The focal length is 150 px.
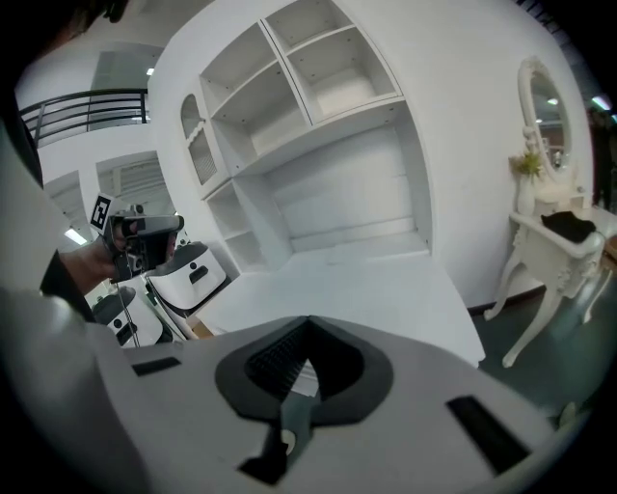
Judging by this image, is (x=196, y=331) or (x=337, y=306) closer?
(x=337, y=306)

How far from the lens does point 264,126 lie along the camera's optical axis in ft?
1.935

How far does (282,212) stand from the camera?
800 mm

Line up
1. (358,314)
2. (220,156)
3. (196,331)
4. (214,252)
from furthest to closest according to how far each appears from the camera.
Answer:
(214,252)
(196,331)
(220,156)
(358,314)

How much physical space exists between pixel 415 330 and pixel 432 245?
0.301m

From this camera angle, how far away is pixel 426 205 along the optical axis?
380 mm

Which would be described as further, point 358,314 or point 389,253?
point 389,253

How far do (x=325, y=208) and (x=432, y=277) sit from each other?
0.534 metres

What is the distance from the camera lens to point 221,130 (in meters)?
0.487

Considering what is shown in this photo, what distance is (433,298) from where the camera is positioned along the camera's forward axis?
282mm

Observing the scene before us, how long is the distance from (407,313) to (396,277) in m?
0.136

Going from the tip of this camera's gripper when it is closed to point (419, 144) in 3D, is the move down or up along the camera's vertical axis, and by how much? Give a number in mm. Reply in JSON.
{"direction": "up", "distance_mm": 328}

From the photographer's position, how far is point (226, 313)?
0.532m

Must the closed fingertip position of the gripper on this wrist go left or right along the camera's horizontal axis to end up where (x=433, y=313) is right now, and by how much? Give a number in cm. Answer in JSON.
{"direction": "right", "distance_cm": 29.0}

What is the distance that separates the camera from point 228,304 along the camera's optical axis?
23.07 inches

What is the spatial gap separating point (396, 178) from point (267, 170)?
1.990 ft

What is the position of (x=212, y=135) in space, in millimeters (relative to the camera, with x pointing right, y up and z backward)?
(-412, 474, -465)

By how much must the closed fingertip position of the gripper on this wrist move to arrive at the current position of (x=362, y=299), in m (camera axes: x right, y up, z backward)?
(0.157, -0.098, -0.276)

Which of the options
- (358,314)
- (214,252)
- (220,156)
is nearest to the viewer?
(358,314)

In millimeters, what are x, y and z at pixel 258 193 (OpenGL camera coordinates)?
(-248, 262, -677)

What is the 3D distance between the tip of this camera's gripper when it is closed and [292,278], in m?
0.523

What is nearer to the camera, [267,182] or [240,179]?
[240,179]

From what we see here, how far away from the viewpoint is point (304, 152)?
59.5 centimetres

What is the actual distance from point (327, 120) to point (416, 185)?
37.0 centimetres

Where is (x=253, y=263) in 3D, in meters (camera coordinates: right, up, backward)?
(-0.361, -0.115, -0.904)

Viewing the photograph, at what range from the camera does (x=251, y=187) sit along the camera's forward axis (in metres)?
0.636

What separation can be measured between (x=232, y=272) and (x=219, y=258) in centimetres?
18.2
